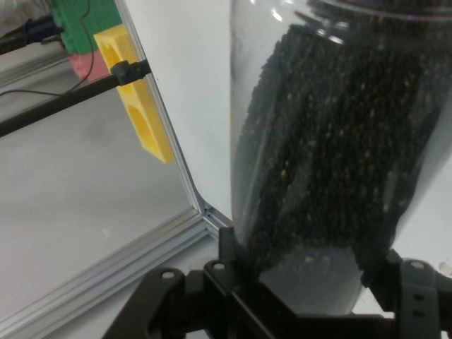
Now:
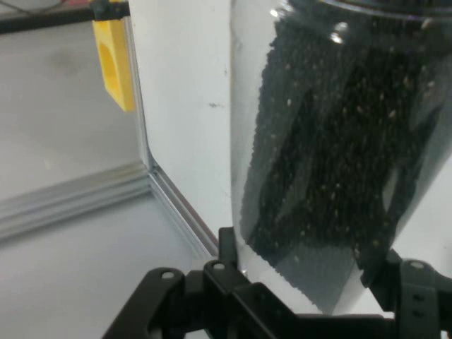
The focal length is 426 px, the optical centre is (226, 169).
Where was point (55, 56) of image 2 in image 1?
[90, 130]
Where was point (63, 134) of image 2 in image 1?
[114, 200]
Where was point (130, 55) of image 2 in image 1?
[158, 109]
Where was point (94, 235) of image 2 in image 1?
hidden
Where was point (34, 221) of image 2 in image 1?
[105, 290]
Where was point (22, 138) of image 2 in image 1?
[77, 213]
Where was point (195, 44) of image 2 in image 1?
[219, 79]
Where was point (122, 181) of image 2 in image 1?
[178, 231]
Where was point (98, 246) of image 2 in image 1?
hidden
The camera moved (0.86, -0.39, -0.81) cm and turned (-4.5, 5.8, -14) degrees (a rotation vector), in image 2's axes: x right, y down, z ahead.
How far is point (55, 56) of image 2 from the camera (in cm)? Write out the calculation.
Same point in image 1: (90, 130)
Lens distortion: small
Without the rotation = (90, 130) rotated by (4.5, -5.8, 14) degrees = (58, 55)
Disparity in x = 58 − 55 = 3 px, too small to triangulate
Estimated depth ≈ 145.3 cm
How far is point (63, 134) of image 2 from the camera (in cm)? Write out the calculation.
Same point in image 1: (114, 200)
Lens distortion: small
Without the rotation = (114, 200) rotated by (4.5, -5.8, 14) degrees = (67, 133)
Disparity in x = 67 − 63 = 4 px, too small to triangulate
Estimated depth ≈ 113.9 cm
